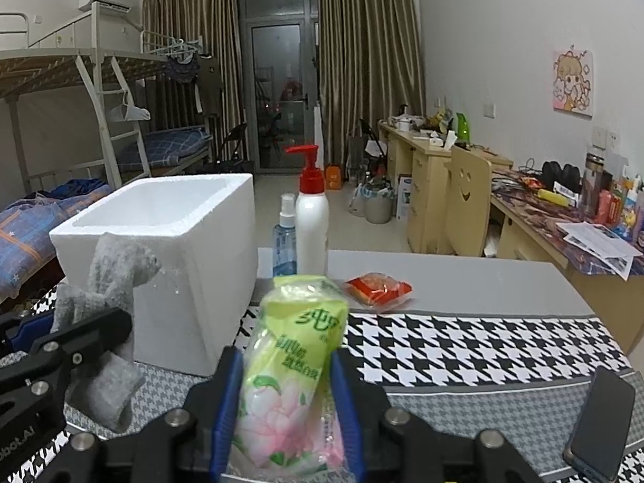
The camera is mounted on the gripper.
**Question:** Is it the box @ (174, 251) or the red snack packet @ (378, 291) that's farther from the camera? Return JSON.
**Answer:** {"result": "red snack packet"}

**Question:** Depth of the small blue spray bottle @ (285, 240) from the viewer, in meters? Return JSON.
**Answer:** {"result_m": 0.425}

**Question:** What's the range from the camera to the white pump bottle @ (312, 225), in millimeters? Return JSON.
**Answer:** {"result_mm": 344}

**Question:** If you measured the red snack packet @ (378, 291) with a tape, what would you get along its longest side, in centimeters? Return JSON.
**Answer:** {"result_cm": 8.7}

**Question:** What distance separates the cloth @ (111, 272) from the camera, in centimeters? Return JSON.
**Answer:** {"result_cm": 15.3}

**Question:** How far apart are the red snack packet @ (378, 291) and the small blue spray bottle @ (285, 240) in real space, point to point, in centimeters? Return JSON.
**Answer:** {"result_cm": 13.6}

